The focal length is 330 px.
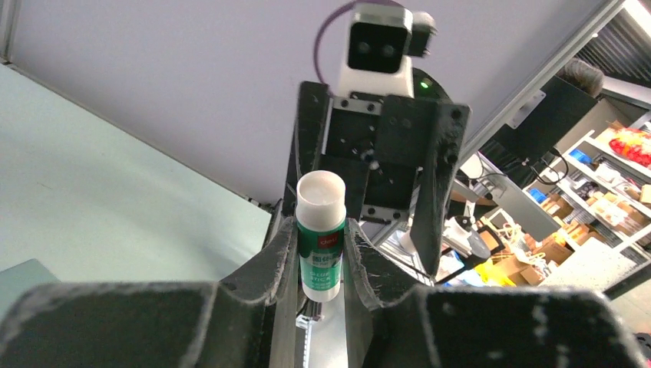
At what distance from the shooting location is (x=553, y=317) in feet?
0.104

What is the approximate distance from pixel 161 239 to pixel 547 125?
3.098 ft

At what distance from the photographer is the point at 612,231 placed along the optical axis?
3220mm

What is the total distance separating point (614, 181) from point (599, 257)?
2.913 feet

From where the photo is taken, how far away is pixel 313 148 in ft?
0.764

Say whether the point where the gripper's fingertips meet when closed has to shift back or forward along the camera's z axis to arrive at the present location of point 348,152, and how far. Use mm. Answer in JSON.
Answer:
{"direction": "forward", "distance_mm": 107}

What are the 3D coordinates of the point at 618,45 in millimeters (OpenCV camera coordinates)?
(3097, -1481, 3489)

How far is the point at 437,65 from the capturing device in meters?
0.745

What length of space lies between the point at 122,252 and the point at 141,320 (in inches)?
24.10

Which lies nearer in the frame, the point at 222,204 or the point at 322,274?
the point at 322,274

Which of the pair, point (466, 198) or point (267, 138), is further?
point (466, 198)

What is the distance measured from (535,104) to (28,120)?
115.0cm

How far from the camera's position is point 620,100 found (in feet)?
12.807

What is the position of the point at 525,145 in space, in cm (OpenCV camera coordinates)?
(53.2, -10.5, 88.3)

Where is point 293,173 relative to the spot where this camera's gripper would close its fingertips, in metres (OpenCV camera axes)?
(-0.021, -0.026, 0.070)

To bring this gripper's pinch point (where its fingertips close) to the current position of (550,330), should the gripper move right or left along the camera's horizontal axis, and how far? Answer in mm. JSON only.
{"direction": "right", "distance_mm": 23}

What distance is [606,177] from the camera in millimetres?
3494

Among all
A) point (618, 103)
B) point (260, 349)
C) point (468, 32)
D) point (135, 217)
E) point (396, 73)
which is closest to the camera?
point (260, 349)

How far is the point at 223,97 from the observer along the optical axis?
79.1cm

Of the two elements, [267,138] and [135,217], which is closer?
[135,217]

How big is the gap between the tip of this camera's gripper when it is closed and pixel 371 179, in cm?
11.5

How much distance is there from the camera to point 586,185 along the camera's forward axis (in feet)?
12.077

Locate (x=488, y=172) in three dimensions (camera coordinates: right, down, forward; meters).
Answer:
(0.489, -0.035, 0.999)

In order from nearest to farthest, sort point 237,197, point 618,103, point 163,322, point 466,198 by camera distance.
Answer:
point 163,322 → point 237,197 → point 466,198 → point 618,103

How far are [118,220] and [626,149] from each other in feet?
15.013

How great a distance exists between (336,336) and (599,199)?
3.942m

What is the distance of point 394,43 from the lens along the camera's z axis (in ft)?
0.776
